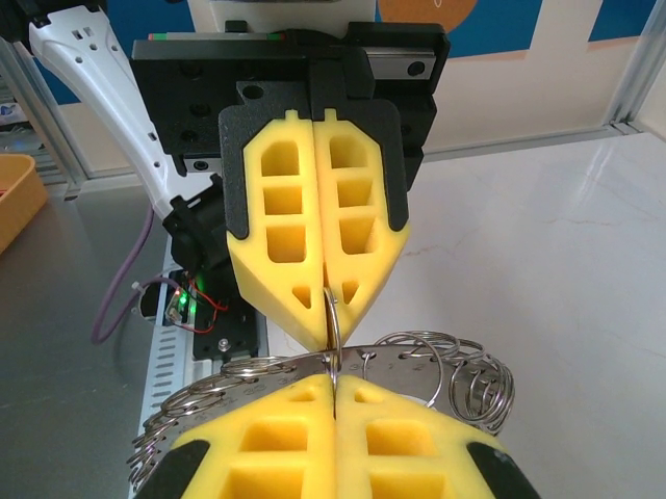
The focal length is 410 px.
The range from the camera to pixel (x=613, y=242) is 21.1 in.
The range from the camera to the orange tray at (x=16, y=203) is 22.6 in.
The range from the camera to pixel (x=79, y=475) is 14.2 in.
